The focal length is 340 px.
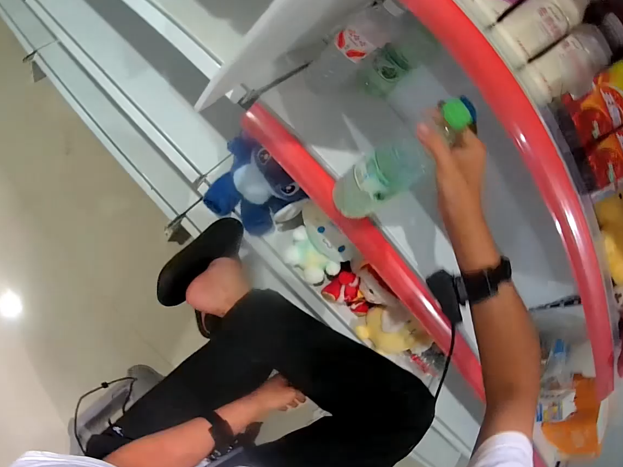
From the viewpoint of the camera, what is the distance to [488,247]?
0.343m

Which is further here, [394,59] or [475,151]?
[394,59]

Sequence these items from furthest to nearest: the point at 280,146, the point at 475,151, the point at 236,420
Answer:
1. the point at 280,146
2. the point at 236,420
3. the point at 475,151

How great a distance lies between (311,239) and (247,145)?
0.239 metres

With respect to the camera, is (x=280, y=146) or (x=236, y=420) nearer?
(x=236, y=420)

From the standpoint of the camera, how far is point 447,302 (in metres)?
0.388

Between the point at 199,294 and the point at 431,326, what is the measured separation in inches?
17.04

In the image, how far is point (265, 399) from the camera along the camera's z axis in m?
0.484

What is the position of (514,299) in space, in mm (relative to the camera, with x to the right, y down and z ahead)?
(240, 76, 333)

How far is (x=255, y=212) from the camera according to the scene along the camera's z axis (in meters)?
0.749

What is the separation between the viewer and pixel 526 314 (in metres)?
0.327

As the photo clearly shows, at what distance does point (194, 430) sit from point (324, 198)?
402mm

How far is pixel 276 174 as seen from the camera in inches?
24.84

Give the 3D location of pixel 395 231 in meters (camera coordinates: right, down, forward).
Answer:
(0.141, -0.002, 0.549)

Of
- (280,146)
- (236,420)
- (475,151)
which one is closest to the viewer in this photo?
(475,151)

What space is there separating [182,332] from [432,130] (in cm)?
94.5

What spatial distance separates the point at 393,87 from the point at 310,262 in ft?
1.396

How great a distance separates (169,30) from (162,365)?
92.4 centimetres

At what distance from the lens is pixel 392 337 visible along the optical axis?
757 millimetres

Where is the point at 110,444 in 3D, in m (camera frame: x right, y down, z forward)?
(-0.277, 0.321, 0.354)

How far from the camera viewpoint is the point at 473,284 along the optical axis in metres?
0.365

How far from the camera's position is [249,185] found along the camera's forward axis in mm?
682
